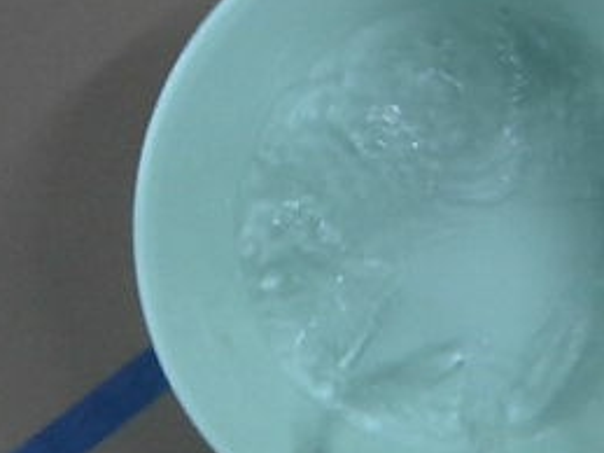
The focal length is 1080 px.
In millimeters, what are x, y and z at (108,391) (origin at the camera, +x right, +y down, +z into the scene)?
(-41, 35, 241)

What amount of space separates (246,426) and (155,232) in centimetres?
4.1

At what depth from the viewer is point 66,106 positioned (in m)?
0.24

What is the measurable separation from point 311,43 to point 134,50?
4.6 cm

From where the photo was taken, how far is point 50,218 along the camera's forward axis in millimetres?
244

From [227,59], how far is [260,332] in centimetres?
5.8

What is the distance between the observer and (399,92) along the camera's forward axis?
22.8 centimetres

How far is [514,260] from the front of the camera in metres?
0.23

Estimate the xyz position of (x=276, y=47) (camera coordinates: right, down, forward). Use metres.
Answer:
(-0.005, -0.035, 0.213)

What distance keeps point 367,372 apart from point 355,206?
0.04 m

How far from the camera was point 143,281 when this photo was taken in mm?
194

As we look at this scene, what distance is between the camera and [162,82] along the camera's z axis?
0.791 feet

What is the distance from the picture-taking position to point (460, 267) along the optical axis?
227 millimetres

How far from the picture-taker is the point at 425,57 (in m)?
0.23

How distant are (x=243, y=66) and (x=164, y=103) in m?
0.02

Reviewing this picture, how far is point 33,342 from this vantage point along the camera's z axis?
24.3 centimetres

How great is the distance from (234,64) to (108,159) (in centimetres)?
4.9

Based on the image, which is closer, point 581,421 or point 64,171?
point 581,421

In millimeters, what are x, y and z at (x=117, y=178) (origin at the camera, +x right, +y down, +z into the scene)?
(-40, -11, 242)

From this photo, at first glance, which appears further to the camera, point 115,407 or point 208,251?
point 115,407

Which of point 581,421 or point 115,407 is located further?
point 115,407
